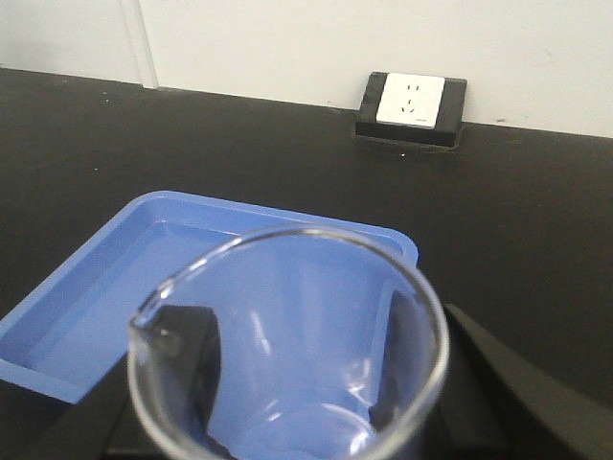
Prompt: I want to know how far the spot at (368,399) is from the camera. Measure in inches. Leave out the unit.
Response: 4.9

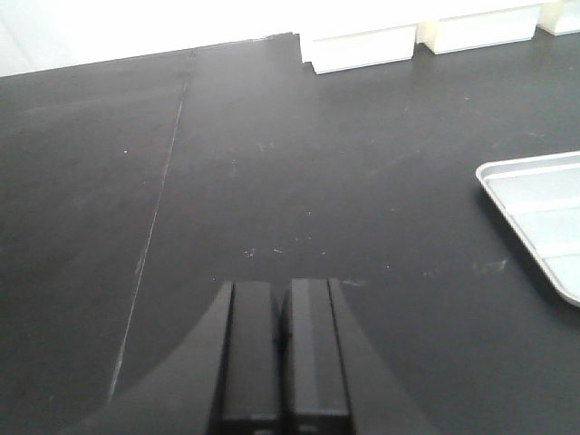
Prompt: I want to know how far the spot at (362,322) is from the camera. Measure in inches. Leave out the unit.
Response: 10.6

